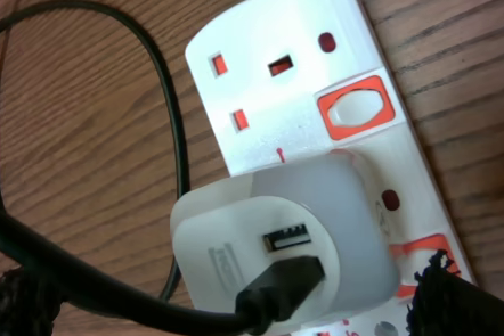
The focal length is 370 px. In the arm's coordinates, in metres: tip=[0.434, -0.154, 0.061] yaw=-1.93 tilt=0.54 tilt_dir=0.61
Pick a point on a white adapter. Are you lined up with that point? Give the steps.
White adapter: at (284, 212)
Where the gripper would land: (254, 268)
Error right in the picture ≈ 0.008 m
Error up in the picture ≈ 0.018 m
Picture right, in the arm's axes = (cos(yaw), sin(yaw)) = (cos(-1.93), sin(-1.93)) = (-0.352, -0.936)
Picture up, in the arm's axes = (-sin(yaw), cos(yaw)) = (0.936, -0.352)
Move = error right · picture right + error up · picture up = 0.008 · (-0.352, -0.936) + 0.018 · (0.936, -0.352) = (0.014, -0.014) m
Goal = tip + move = (0.434, -0.154) + (0.014, -0.014) = (0.448, -0.168) m
Length of the move = √(0.014² + (-0.014)²) = 0.01980 m
Lined up (within 0.02 m)? 0.01980 < 0.02, so yes
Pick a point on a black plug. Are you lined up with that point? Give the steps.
Black plug: at (271, 297)
Where the gripper would land: (254, 268)
Error right in the picture ≈ 0.012 m
Error up in the picture ≈ 0.005 m, after correcting for the viewing angle (in raw pixels, the point is below the landing spot)
Picture right, in the arm's axes = (cos(yaw), sin(yaw)) = (cos(-1.93), sin(-1.93)) = (-0.352, -0.936)
Picture up, in the arm's axes = (-sin(yaw), cos(yaw)) = (0.936, -0.352)
Move = error right · picture right + error up · picture up = 0.012 · (-0.352, -0.936) + 0.005 · (0.936, -0.352) = (0.000, -0.013) m
Goal = tip + move = (0.434, -0.154) + (0.000, -0.013) = (0.434, -0.167) m
Length of the move = √(0.000² + (-0.013)²) = 0.013 m
Lined up (within 0.02 m)? 0.013 < 0.02, so yes
